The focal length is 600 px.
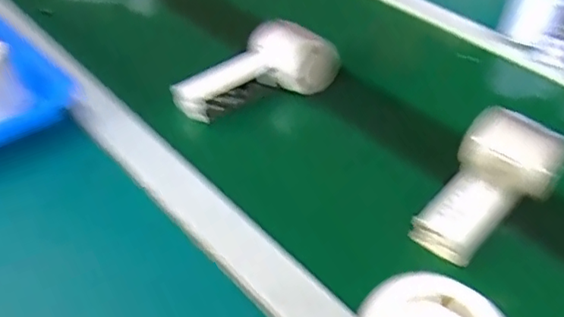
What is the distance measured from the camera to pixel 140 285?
1.904 ft

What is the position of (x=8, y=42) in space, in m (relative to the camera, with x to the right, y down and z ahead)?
(-0.244, -0.103, 0.531)

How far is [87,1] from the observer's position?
85.5cm

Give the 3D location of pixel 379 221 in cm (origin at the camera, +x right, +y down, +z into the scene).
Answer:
(11.8, 7.6, 72.1)

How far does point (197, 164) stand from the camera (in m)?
0.572

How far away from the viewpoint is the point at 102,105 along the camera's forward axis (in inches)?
19.86

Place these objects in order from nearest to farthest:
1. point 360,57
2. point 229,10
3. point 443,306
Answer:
point 443,306
point 360,57
point 229,10

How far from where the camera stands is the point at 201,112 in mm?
557

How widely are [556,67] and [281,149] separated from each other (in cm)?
32.2

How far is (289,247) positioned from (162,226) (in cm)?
18.6

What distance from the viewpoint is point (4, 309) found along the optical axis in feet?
1.688

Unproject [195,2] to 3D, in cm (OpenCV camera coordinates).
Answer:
(-16.0, -28.8, 110.0)

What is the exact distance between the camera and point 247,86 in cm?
56.9

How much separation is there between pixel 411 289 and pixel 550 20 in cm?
56.2

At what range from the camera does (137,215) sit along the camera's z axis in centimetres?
51.4

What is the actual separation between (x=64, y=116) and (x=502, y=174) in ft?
1.194

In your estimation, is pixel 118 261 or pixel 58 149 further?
pixel 118 261

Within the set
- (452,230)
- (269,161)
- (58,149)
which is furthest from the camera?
(269,161)

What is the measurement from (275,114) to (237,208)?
0.349 feet

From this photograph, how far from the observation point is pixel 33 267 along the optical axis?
49.5 centimetres

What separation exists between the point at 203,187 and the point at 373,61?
1.746 ft

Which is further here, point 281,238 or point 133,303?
point 281,238

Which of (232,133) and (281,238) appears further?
(281,238)
